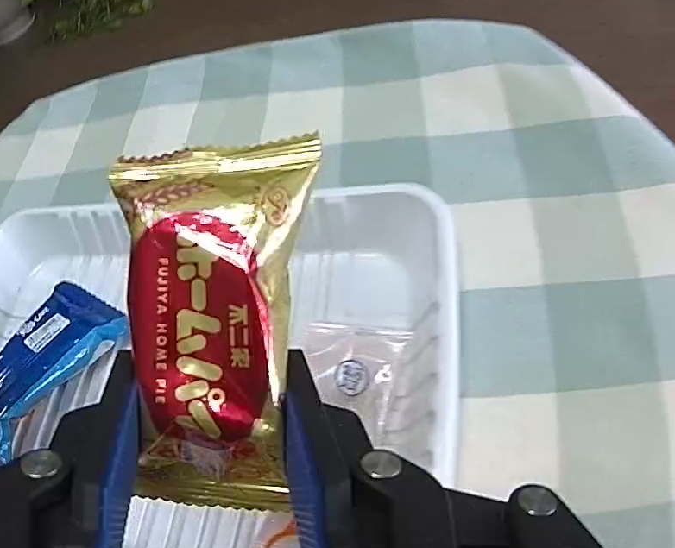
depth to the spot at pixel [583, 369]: 21.3 cm
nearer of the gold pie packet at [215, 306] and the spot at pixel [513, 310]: the gold pie packet at [215, 306]
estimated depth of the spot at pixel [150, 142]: 34.3 cm
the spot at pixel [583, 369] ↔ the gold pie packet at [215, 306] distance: 17.7 cm
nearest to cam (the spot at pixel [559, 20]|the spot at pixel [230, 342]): the spot at pixel [230, 342]
